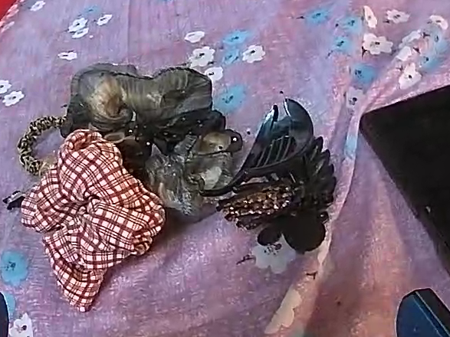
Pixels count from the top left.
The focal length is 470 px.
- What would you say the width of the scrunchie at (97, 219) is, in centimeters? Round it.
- I'd say 7 centimeters.
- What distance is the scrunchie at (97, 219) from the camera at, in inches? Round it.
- I'd estimate 10 inches.
